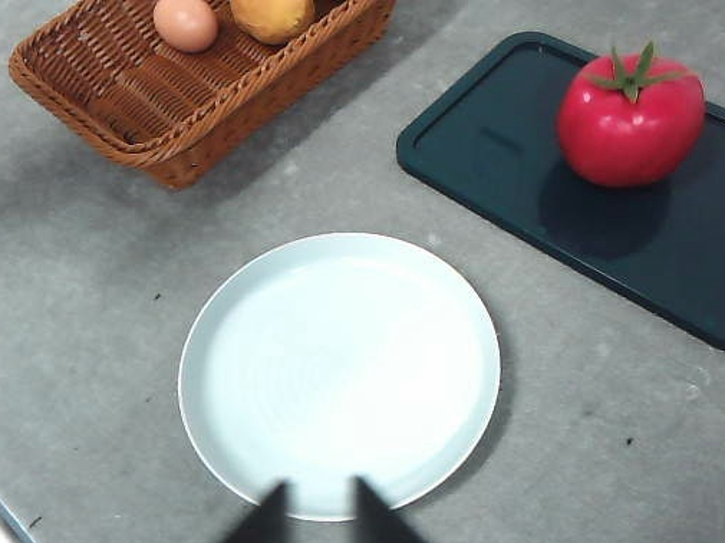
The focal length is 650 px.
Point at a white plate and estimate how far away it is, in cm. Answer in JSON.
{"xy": [340, 359], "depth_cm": 38.8}
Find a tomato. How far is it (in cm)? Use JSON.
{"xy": [630, 111], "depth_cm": 36.7}
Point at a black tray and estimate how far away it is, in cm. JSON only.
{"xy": [678, 244], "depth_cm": 39.1}
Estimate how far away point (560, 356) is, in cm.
37.1
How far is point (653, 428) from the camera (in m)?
0.34
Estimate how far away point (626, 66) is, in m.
0.38
